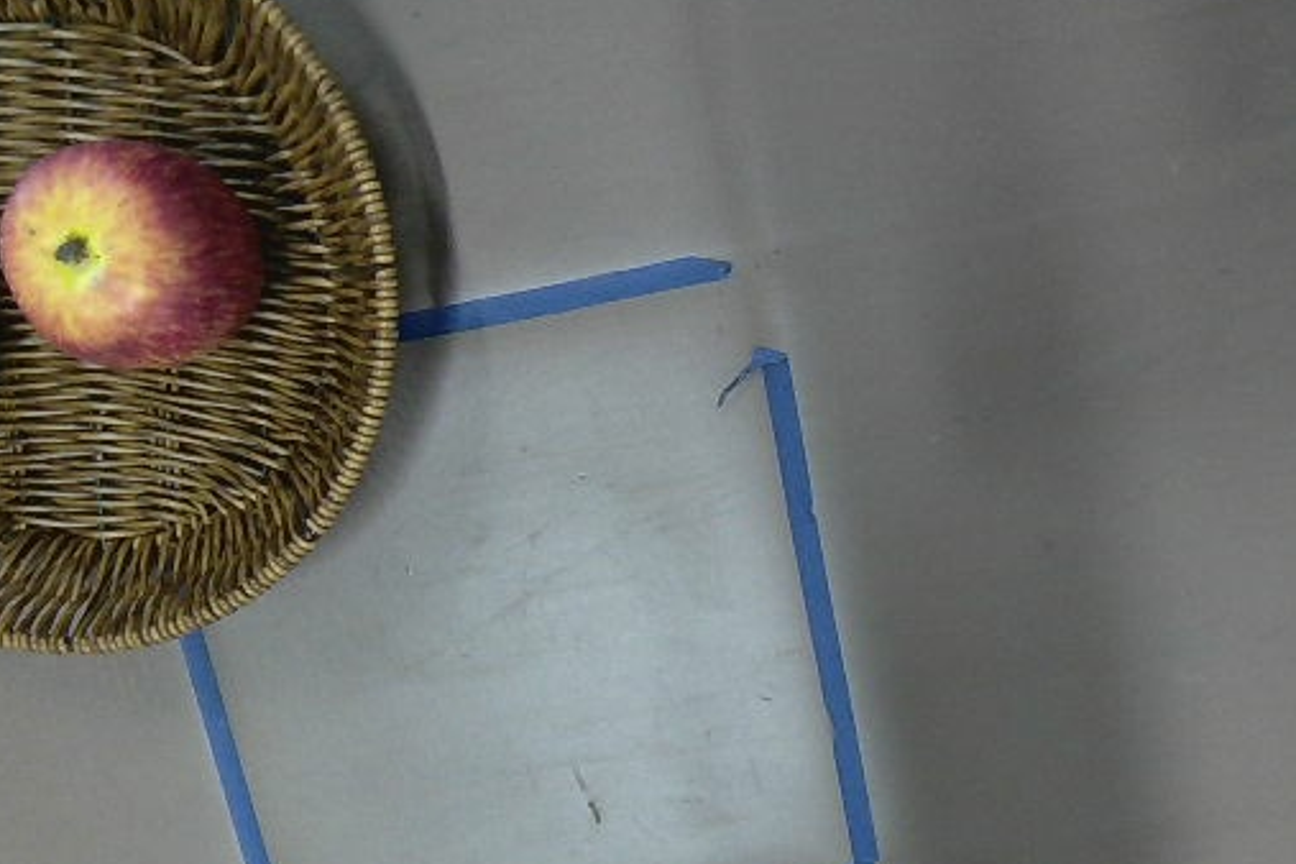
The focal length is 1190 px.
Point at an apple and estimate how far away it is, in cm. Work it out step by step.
Position in the image: (121, 249)
Endpoints: (119, 142), (144, 365)
Size in the image = √((144 − 119)² + (365 − 142)²) = 224 px
Physical size ≈ 6.6 cm
Depth = focal length × physical size / size in the image = 1190 × 6.6 / 224 = 35.1 cm
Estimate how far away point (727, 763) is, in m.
0.452
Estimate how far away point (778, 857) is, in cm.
45.9
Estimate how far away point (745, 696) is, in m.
0.446
